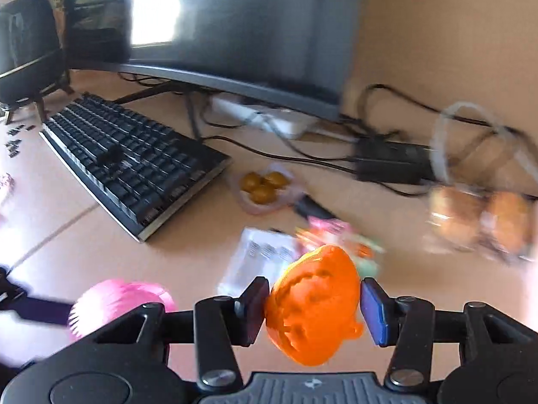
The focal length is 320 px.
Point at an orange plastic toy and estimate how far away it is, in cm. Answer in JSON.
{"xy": [312, 305], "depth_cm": 11.3}
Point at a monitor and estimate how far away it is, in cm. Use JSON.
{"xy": [248, 7], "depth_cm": 29.4}
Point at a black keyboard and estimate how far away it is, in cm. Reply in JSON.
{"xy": [138, 168], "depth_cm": 30.7}
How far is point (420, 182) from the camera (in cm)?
37.0
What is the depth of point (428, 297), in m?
0.257
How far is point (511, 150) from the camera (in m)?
0.340
